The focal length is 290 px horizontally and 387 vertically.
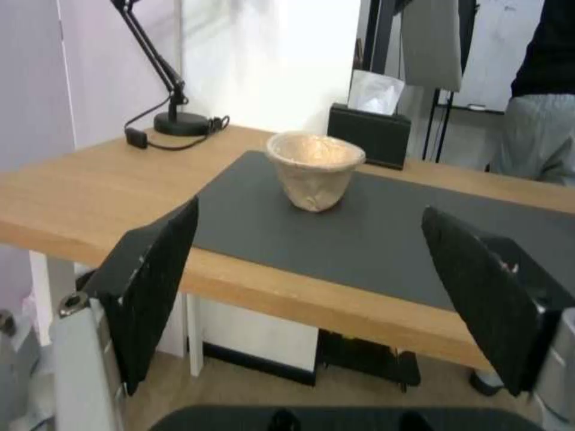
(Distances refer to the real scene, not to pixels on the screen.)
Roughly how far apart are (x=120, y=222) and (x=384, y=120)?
59.2 cm

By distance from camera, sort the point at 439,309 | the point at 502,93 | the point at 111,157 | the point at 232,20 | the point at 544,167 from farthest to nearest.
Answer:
the point at 502,93, the point at 544,167, the point at 232,20, the point at 111,157, the point at 439,309

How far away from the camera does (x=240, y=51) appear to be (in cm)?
89.2

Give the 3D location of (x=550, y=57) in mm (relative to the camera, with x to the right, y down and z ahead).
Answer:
(976, -441, 1066)

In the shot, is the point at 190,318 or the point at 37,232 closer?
the point at 37,232

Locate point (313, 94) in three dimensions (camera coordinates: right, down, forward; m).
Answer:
(0.083, -0.276, 0.883)

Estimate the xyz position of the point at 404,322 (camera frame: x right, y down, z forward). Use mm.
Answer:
(115, 78, 283)

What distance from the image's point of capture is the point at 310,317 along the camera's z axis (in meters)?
0.302

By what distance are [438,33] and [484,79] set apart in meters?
1.013

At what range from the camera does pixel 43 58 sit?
90.6 centimetres

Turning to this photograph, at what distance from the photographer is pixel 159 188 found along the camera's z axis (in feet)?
1.564

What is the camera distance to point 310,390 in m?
1.239

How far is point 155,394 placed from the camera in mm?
1155

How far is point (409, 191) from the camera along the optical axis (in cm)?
59.2

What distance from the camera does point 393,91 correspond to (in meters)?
0.744

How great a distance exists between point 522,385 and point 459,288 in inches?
1.09

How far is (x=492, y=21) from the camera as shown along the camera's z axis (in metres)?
2.267

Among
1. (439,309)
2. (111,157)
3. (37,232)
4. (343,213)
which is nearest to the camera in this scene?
(439,309)

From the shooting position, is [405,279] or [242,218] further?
[242,218]

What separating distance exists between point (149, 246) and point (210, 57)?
0.928 meters

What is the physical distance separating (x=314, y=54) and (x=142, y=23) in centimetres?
53.9

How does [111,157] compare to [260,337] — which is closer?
[111,157]

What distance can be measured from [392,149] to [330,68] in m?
0.277
